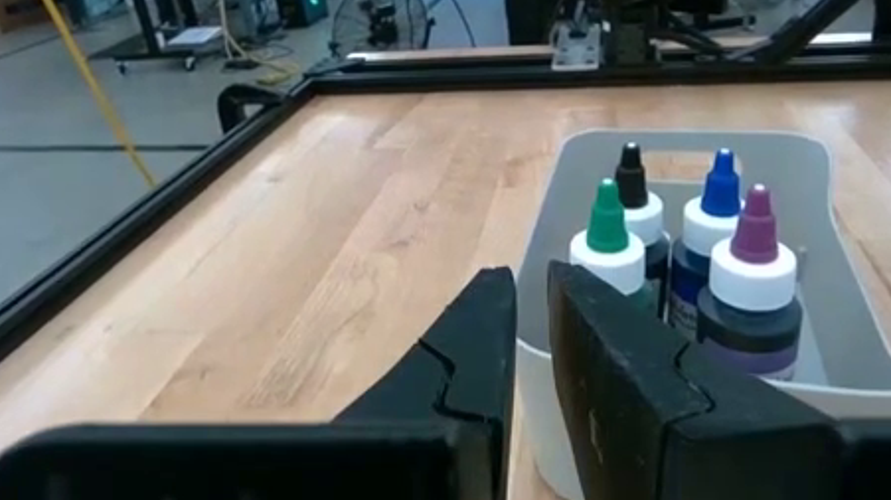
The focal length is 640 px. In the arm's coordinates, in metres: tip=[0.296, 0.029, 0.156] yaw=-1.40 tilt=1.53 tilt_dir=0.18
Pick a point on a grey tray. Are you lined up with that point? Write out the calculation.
Grey tray: at (856, 325)
Where the gripper would land if lowered vertically: below the picture
Gap right in the picture ≈ 0.141 m
Gap up in the picture ≈ 0.124 m
Picture right, in the arm's axes = (cos(yaw), sin(yaw)) = (cos(-1.40), sin(-1.40)) = (0.170, -0.985)
Picture up, in the arm's axes = (-sin(yaw), cos(yaw)) = (0.985, 0.170)
Move = gap right × picture right + gap up × picture up = 0.141 × (0.170, -0.985) + 0.124 × (0.985, 0.170) = (0.146, -0.118) m
New position = tip + move = (0.296, 0.029) + (0.146, -0.118) = (0.442, -0.089) m
Distance to move = √(0.146² + (-0.118)²) = 0.188 m
Lined up (within 0.02 m)? 0.188 ≥ 0.02, so no
